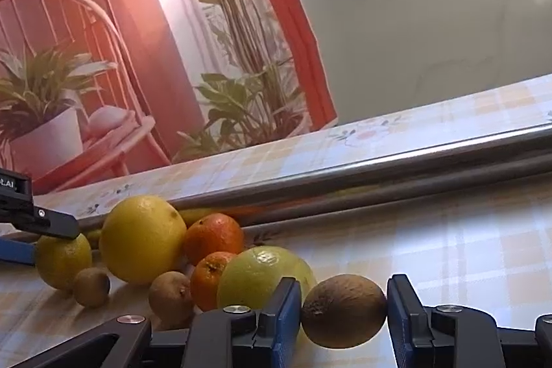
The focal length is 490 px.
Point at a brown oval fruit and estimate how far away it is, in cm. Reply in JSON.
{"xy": [346, 310], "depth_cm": 12.9}
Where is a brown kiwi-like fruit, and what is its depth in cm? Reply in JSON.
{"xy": [169, 293], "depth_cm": 24.5}
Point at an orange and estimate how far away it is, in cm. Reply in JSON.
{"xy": [216, 231], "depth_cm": 27.9}
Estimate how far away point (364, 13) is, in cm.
130.7
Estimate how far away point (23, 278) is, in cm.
36.1
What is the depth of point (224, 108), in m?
1.052
